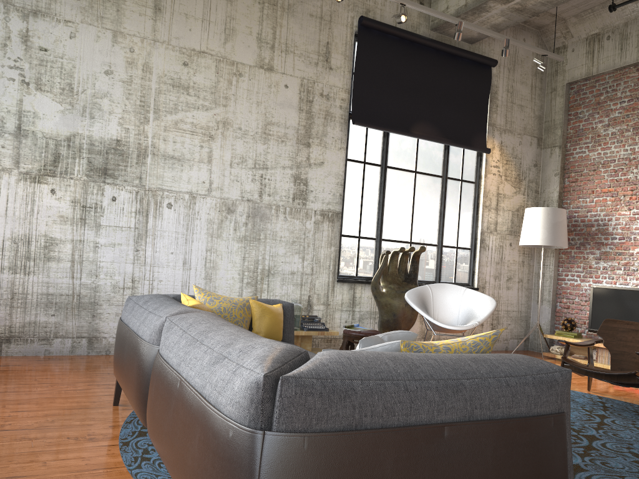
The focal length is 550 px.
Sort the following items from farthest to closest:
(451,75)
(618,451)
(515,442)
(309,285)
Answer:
(451,75)
(309,285)
(618,451)
(515,442)

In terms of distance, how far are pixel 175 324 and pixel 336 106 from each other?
5.28m

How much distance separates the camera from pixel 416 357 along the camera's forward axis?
1.91 meters

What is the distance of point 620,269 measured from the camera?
7.95 m

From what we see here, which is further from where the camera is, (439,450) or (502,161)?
(502,161)

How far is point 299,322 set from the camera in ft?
21.3

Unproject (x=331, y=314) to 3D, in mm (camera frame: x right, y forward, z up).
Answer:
(161, 7338, -761)

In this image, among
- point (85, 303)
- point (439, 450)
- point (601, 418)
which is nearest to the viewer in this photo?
point (439, 450)

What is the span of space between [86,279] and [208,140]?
2094 millimetres

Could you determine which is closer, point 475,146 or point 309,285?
point 309,285

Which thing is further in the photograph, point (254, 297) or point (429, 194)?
point (429, 194)

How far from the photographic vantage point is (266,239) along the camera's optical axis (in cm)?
688

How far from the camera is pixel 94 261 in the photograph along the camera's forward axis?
594 cm

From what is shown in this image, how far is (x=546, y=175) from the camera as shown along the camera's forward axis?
357 inches

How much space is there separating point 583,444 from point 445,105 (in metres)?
5.55

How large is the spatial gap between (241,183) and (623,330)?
4.53m

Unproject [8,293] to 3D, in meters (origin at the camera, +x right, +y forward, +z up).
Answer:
(-3.13, 5.56, -0.36)

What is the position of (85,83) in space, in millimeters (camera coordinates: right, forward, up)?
(-2482, 5859, 1845)

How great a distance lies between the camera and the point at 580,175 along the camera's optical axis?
8.64 m

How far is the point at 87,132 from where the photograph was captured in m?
5.88

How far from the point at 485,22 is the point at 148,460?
7.14 meters

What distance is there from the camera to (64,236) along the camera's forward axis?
19.0ft

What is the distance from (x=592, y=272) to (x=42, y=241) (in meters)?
7.47
